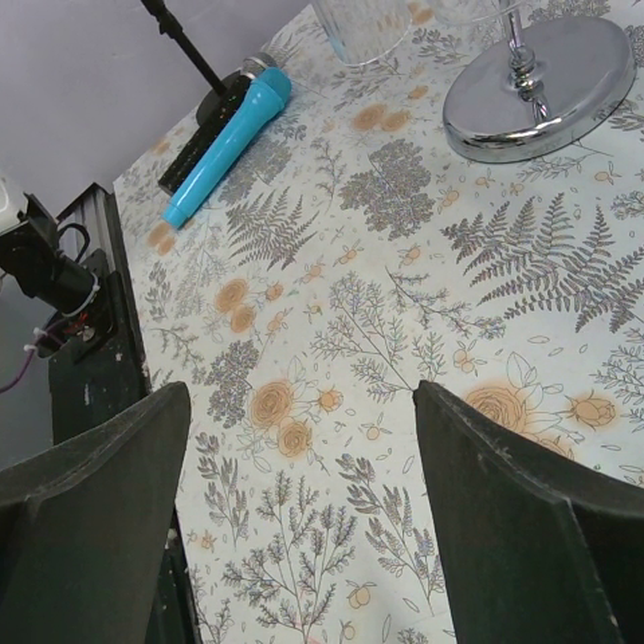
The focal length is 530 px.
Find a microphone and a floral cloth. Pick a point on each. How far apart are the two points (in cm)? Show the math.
Microphone: pixel (269, 93), depth ≈ 63.8 cm
Floral cloth: pixel (361, 262), depth ≈ 44.4 cm
Difference across the image ≈ 24.8 cm
Depth difference = 63.8 − 44.4 = 19.4 cm
Straight-line distance = √(difference across the image² + depth difference²) = √(24.8² + 19.4²) = 31.5 cm
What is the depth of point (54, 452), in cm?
9.4
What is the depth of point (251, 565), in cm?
35.0
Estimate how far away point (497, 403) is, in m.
0.32
